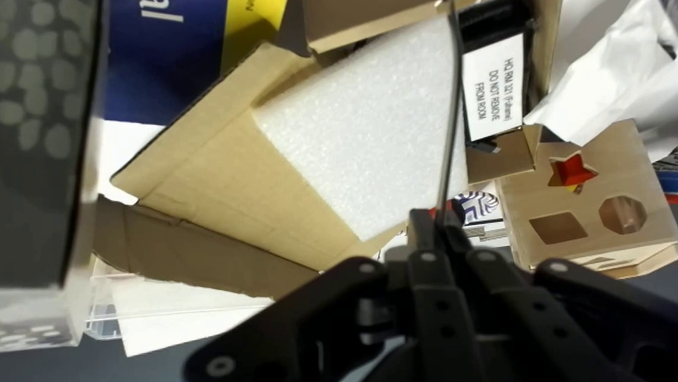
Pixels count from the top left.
Could you estimate how much farther the point at (585,229) is from the camera than the point at (424,303)? No need to be exact. Don't use digits.
Answer: Thirty-one centimetres.
Could you estimate how much farther the point at (100,24) is from the camera than the point at (19,159)? No need to be exact. Don't use digits.
Answer: Three centimetres.
Could you estimate how much farther the point at (125,335) is from the camera than the point at (214,180)? No need to be exact. Don't use digits.
Answer: Thirty-three centimetres.
Find the distance between the point at (109,110) and the camera. No need to be exact. Don't use digits.
Answer: Twenty-four centimetres.
